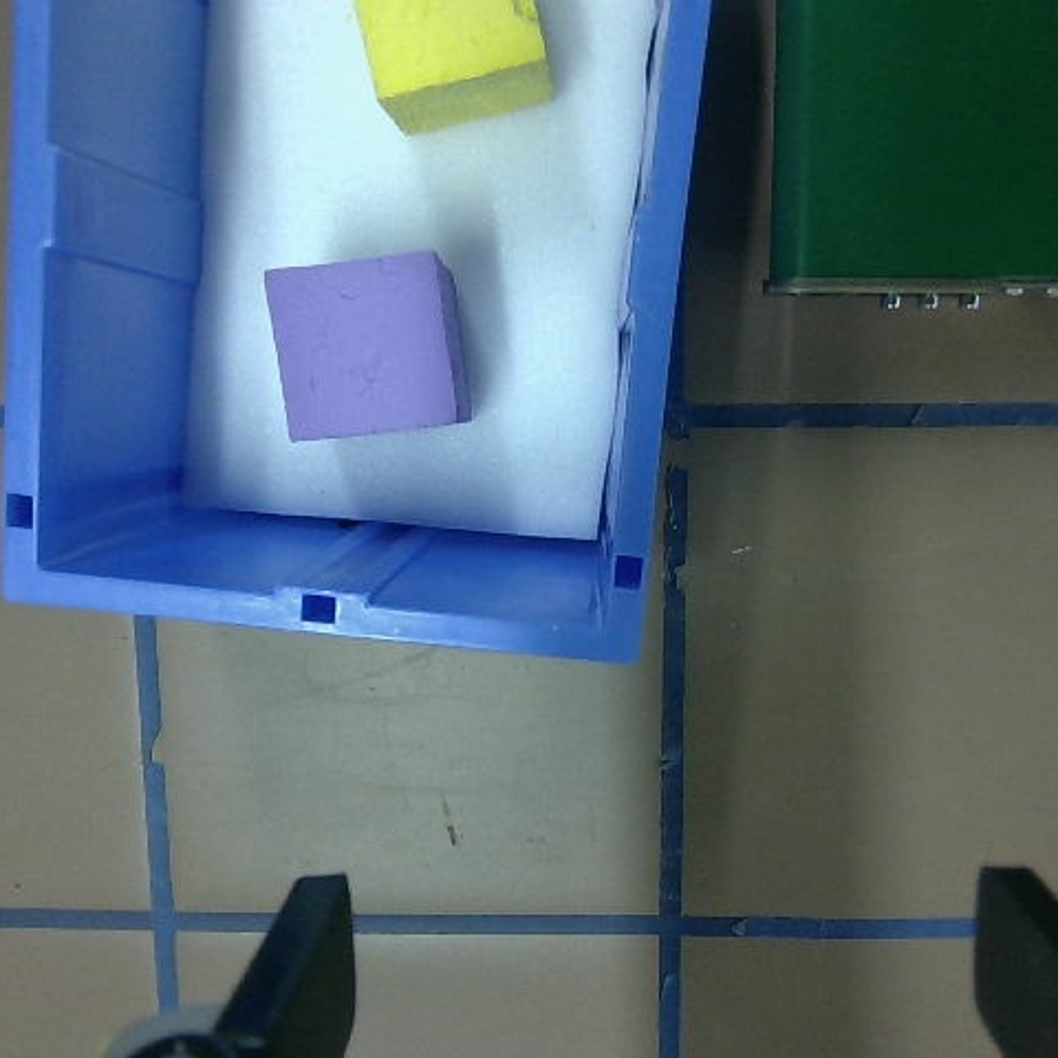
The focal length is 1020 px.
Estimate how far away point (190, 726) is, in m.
0.47
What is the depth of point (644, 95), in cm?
39.1
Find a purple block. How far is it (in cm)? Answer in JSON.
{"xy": [366, 342], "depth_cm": 35.1}
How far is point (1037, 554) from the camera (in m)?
0.45
